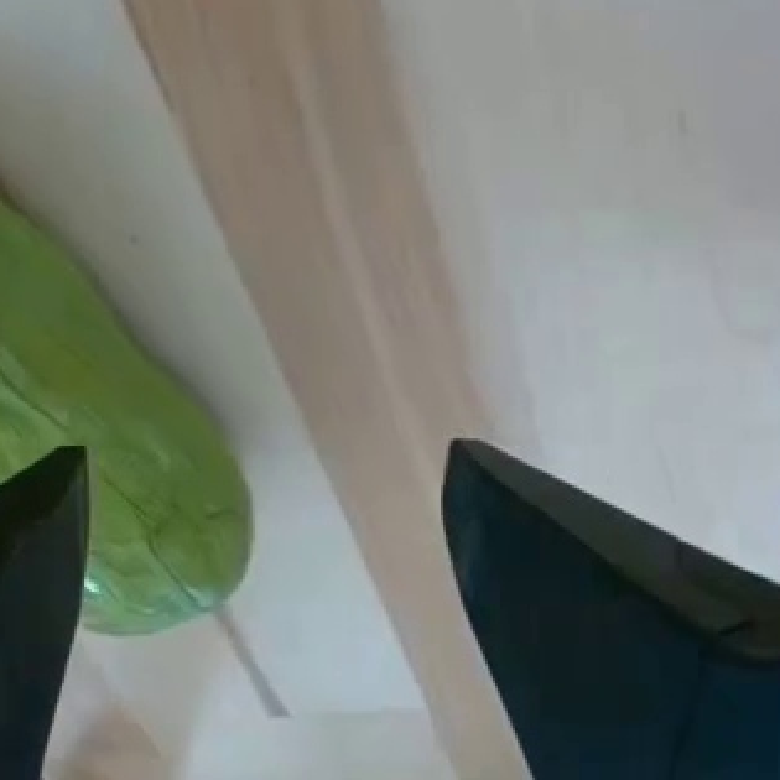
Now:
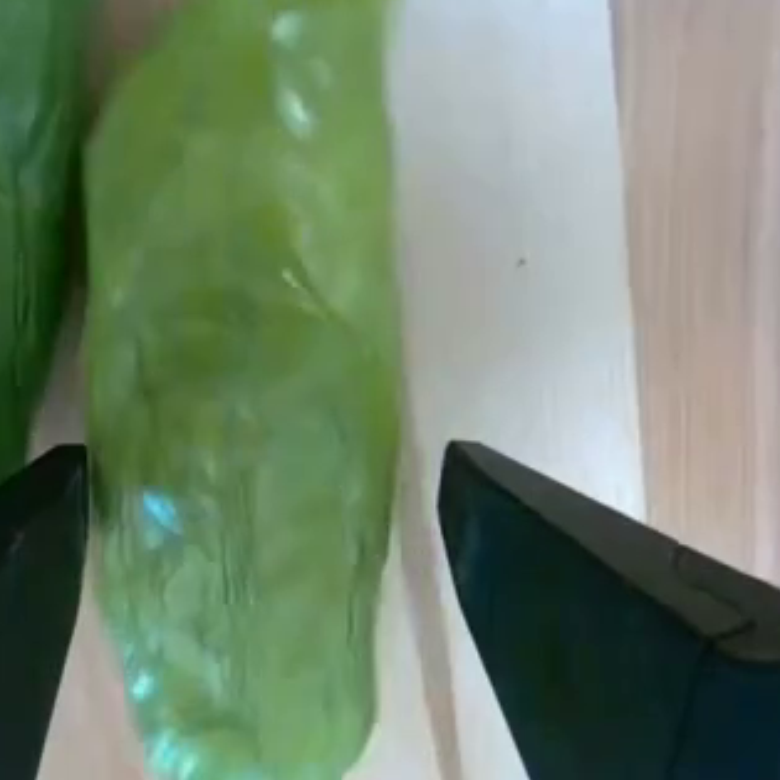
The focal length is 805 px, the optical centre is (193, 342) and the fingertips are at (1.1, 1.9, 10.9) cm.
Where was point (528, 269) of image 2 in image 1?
[141, 244]
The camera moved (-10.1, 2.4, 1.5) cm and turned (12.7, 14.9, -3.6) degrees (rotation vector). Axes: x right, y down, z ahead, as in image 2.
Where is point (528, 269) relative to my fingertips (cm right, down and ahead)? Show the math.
In image 1: (141, 244)
Lens distortion: small
Without the rotation = (141, 244) rotated by (-12.7, -14.9, 3.6) degrees = (-77, 414)
Parallax in x = -77 − 528 = -605 px
Pixels from centre = -77 − 193 = -270 px
Depth = (focal length × move right − pixels from centre × move ahead) / parallax = (805 × (-10.1) − (-270) × 1.5) / (-605) = (-8130.5 − (-405)) / (-605) = -7725.5 / (-605) = 12.8 cm
Right of the camera = (x − centre x) × depth / focal length = (528 − 193) × 12.8 / 805 = 5.3 cm
Down from the camera = (y − centre y) × depth / focal length = (269 − 342) × 12.8 / 805 = -1.2 cm
From the fingertips = (right, down, depth) − fingertips = (5.3, -1.2, 12.8) − (1.1, 1.9, 10.9) = (4.2, -3.1, 1.9) cm
If I closed now, would that point be between the fingertips? no
